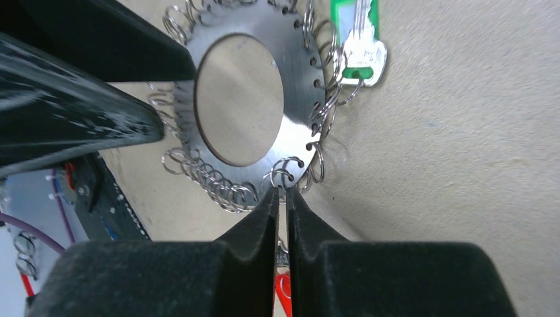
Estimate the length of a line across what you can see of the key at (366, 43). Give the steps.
Real size: about 1.8 cm
Endpoints: (345, 41), (384, 45)
Size in the image = sqrt((384 - 345)^2 + (45 - 41)^2) = 39 px
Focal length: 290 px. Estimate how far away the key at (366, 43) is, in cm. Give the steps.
Depth = focal length * real size / size in the image = 290 * 1.8 / 39 = 13.4 cm
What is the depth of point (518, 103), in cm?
10.5
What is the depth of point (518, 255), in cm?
11.2
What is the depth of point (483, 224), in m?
0.117
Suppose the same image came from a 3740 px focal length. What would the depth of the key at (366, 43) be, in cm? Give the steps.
Depth = focal length * real size / size in the image = 3740 * 1.8 / 39 = 172.6 cm
